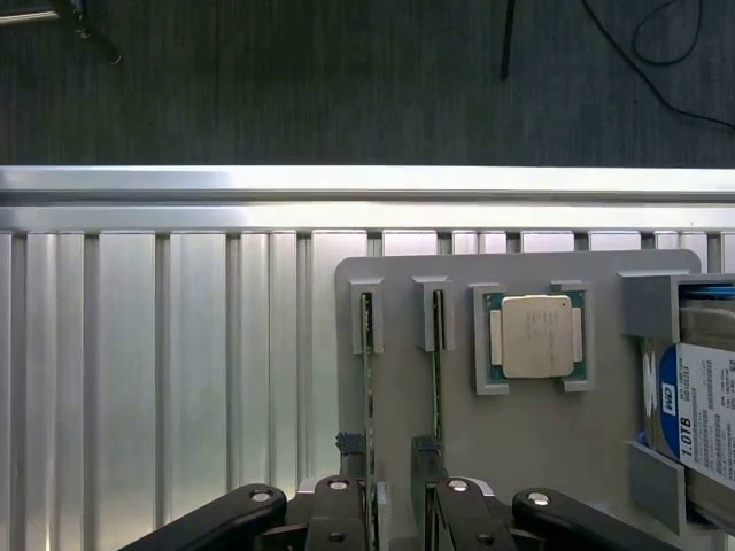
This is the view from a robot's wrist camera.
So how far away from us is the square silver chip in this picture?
23.7 cm.
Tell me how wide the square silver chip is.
3.7 cm.
